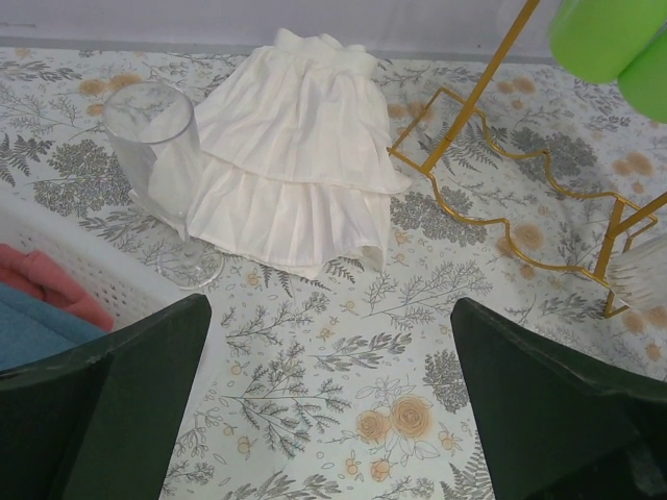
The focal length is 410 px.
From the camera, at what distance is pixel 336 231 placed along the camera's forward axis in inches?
16.46

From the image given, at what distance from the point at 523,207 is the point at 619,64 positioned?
19.7 cm

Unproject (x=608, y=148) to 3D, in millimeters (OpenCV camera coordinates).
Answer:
(434, -171, 639)

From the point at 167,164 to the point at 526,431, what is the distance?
0.244m

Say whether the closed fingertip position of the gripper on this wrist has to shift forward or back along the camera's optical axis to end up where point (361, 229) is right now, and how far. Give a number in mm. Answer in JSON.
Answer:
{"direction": "forward", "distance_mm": 263}

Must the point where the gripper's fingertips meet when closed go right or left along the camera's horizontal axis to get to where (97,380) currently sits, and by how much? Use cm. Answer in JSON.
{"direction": "left", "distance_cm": 4.5}

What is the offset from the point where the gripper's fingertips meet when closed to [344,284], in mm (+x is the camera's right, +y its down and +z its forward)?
(13, 14, 299)

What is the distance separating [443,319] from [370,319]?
84 millimetres

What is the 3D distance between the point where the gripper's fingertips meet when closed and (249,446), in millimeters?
270

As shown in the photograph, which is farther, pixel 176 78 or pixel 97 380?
pixel 176 78

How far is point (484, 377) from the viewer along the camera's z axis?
0.120 meters

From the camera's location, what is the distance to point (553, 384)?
0.081m

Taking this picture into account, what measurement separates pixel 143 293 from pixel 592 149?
668mm

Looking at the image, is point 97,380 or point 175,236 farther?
point 175,236

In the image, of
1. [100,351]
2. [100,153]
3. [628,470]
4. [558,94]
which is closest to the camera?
[628,470]

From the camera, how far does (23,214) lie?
1.020 ft

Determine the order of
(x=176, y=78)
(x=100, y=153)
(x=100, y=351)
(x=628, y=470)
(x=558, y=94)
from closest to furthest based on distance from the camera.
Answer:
(x=628, y=470), (x=100, y=351), (x=100, y=153), (x=176, y=78), (x=558, y=94)

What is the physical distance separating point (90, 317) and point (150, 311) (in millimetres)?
53

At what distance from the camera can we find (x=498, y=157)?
584 millimetres

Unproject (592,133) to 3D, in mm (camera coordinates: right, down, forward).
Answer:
(415, -197, 649)

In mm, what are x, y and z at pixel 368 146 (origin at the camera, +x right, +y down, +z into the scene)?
(39, -131, 486)

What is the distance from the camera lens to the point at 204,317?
0.486ft

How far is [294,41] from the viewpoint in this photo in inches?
20.78

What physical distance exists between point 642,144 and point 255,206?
647 millimetres

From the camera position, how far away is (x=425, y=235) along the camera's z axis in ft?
1.637

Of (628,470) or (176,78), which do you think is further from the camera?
(176,78)

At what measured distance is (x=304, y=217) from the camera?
44.2 centimetres
